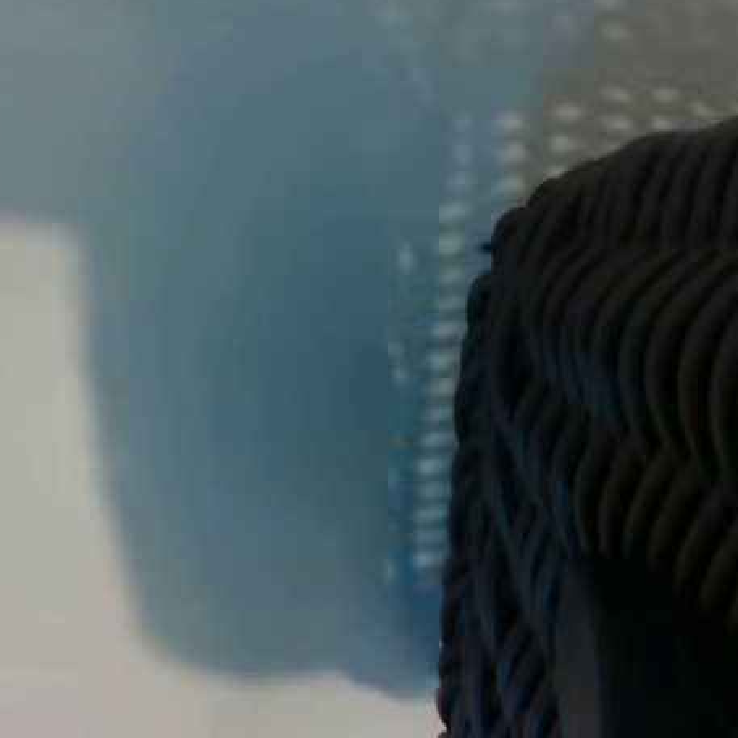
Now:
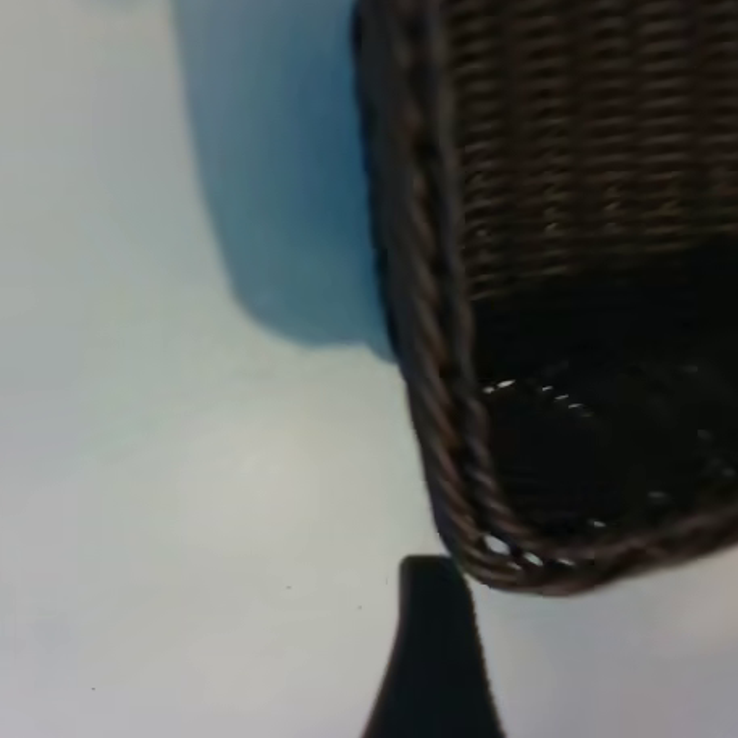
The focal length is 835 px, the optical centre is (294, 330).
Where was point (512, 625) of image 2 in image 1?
out of view
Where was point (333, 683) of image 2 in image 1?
out of view
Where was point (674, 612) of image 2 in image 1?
out of view
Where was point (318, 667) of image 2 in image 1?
out of view
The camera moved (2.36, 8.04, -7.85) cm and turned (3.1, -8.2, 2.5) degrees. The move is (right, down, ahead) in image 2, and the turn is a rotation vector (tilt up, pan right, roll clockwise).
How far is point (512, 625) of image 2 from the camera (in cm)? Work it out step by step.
Match in image 1: out of view, so can't triangulate
Estimated depth ≈ 24.5 cm
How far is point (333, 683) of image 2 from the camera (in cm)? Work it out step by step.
Match in image 1: out of view, so can't triangulate
Estimated depth ≈ 24.3 cm
